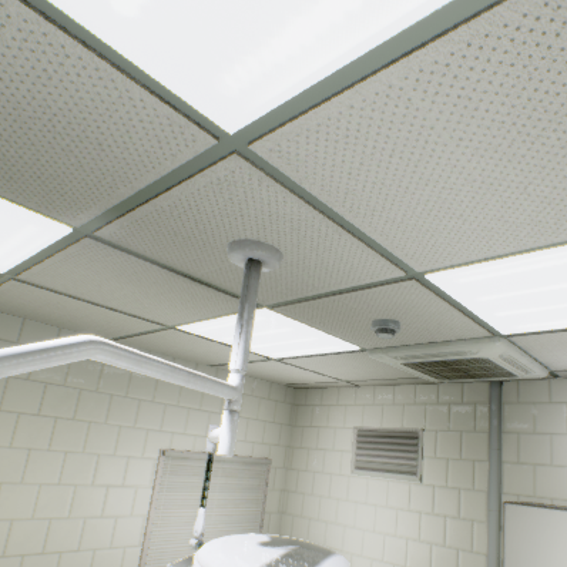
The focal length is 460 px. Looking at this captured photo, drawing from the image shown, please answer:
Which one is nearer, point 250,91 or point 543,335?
point 250,91

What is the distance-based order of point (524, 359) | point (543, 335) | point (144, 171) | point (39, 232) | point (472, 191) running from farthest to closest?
1. point (524, 359)
2. point (543, 335)
3. point (39, 232)
4. point (144, 171)
5. point (472, 191)

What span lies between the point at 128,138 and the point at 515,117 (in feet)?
3.38

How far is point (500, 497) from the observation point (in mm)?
3331

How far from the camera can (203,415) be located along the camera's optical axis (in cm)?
454

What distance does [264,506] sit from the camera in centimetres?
478

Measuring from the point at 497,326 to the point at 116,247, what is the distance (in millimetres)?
1990

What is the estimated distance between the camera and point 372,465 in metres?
4.31

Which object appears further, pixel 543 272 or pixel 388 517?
pixel 388 517

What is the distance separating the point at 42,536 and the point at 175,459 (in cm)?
115

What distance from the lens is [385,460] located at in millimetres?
4223

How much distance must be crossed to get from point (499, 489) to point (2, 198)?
371 centimetres

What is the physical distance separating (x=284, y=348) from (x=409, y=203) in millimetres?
2247

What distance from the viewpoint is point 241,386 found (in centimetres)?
177

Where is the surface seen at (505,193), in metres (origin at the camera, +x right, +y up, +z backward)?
(0.67, 0.27, -1.34)

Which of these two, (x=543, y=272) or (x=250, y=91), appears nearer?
(x=250, y=91)

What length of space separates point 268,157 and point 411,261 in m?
0.77

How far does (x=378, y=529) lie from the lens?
4.02m

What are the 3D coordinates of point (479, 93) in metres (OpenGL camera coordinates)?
(0.44, 0.42, -1.04)

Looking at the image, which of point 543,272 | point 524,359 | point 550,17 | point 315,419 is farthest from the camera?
point 315,419

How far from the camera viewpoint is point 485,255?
1.71m

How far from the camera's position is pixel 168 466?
4.14 metres

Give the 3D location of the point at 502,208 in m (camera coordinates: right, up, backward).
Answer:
(0.70, 0.23, -1.42)
